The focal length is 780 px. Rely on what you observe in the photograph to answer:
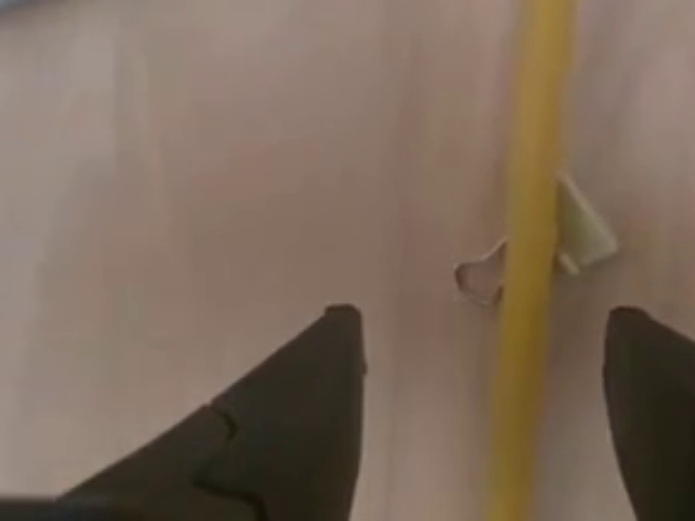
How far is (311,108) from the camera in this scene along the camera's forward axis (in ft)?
0.399

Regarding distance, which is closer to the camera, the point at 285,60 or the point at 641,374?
the point at 641,374

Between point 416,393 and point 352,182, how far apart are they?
3.6 centimetres

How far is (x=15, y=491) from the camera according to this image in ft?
0.459

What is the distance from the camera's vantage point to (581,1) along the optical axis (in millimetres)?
113

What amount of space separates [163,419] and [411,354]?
43 mm

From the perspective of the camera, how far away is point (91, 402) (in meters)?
0.135

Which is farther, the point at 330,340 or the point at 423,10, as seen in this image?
the point at 423,10

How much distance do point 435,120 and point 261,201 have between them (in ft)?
0.100

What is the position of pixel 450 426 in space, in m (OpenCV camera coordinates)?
(0.017, 0.027, 0.127)

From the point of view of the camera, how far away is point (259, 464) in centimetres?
6.6

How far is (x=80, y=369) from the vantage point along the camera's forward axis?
13.4cm

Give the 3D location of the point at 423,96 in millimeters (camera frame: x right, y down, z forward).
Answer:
(12, -25, 119)

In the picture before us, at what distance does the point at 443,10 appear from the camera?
116mm

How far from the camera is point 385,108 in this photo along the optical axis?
0.394ft
